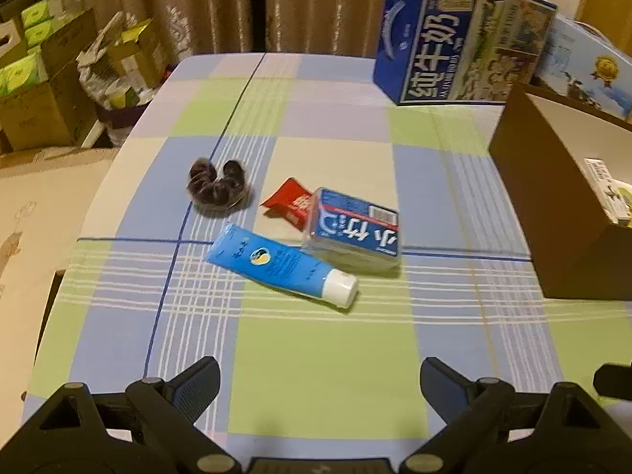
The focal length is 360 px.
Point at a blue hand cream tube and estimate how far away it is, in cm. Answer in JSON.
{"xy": [280, 266], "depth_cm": 30.1}
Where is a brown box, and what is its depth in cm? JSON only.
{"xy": [545, 134], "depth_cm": 30.0}
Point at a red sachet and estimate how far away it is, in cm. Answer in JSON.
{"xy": [290, 201], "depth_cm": 33.2}
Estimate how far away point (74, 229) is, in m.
0.67
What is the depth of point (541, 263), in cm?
32.3
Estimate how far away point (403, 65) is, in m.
0.43
